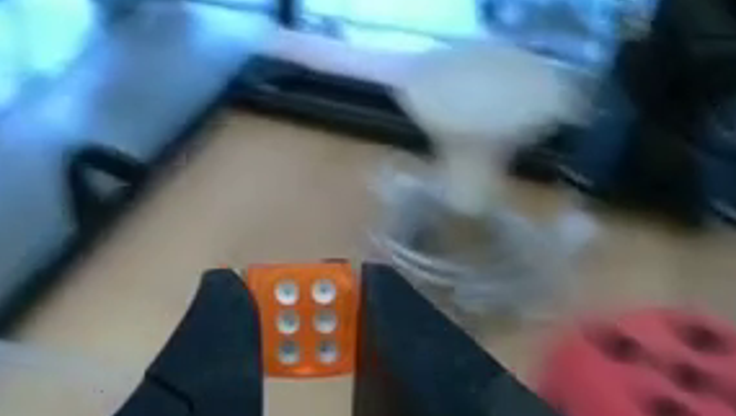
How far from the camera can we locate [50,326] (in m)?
0.550

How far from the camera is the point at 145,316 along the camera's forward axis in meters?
0.566

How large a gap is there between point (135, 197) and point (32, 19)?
2458mm

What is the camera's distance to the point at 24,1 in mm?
2922

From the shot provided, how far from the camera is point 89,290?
0.581m

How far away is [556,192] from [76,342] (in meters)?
0.392

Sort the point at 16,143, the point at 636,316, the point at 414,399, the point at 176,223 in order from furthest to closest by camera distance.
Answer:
1. the point at 16,143
2. the point at 176,223
3. the point at 636,316
4. the point at 414,399

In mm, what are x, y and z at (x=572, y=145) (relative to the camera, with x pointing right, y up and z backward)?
(164, 53, -742)

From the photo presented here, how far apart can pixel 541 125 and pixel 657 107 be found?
8.11 inches

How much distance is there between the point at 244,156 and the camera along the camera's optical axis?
2.398 ft

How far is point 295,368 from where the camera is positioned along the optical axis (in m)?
0.095

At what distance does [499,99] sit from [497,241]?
119 mm

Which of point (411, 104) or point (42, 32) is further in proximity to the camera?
point (42, 32)

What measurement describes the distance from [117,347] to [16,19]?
2622 mm

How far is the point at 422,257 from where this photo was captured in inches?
23.00

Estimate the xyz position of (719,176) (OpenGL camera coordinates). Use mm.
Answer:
(253, 25, -681)

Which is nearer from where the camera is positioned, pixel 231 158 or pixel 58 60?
pixel 231 158

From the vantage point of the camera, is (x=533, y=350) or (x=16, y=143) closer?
(x=533, y=350)

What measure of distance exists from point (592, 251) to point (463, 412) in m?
0.606

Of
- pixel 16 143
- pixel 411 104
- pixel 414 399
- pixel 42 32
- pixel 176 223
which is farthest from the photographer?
pixel 42 32

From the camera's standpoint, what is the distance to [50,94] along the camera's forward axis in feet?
7.907

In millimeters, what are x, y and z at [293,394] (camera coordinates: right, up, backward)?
(-9, -21, -95)

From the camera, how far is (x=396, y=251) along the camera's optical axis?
594 mm
